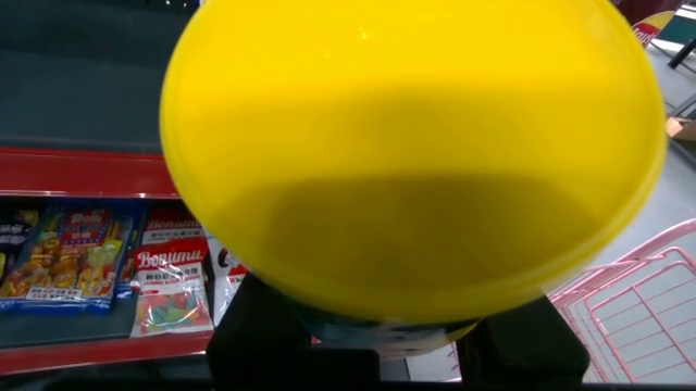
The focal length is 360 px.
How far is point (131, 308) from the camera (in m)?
0.613
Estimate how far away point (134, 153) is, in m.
0.300
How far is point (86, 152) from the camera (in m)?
0.290
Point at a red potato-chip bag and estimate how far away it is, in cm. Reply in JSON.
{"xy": [172, 311], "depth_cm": 61.7}
